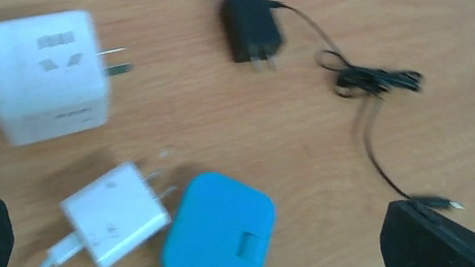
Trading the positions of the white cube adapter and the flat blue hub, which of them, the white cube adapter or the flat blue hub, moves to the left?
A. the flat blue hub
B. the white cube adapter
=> A. the flat blue hub
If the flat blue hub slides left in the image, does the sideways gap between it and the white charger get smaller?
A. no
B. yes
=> B. yes
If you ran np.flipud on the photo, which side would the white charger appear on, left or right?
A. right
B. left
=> B. left
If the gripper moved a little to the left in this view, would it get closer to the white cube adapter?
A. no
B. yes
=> B. yes
